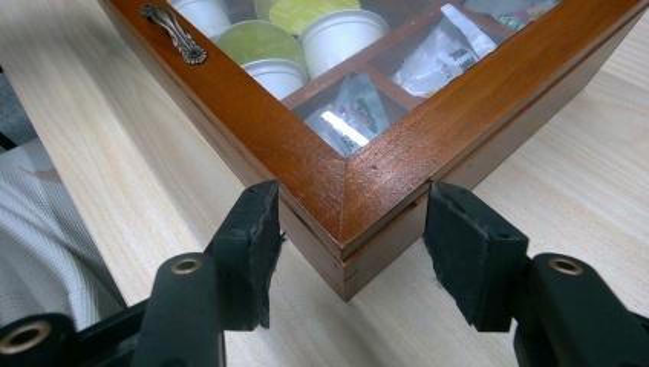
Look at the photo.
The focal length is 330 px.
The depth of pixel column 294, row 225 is 11.0 centimeters.
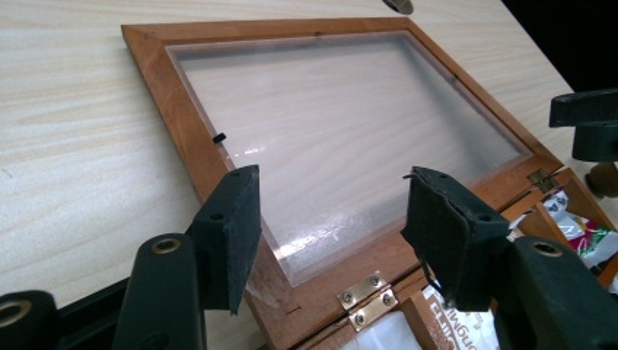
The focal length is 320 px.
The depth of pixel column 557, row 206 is 22.5 centimeters.
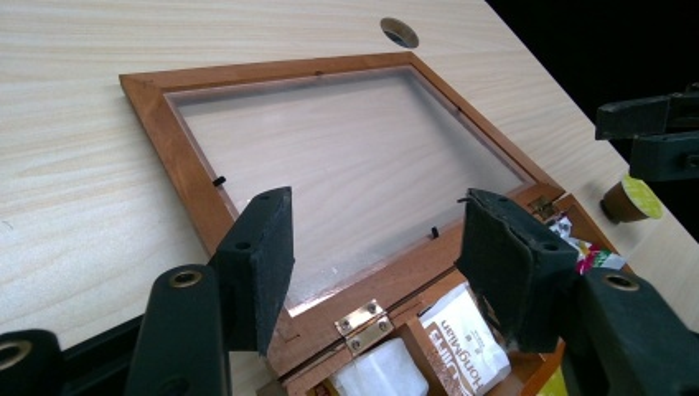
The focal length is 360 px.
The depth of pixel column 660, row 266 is 37.9 centimeters.
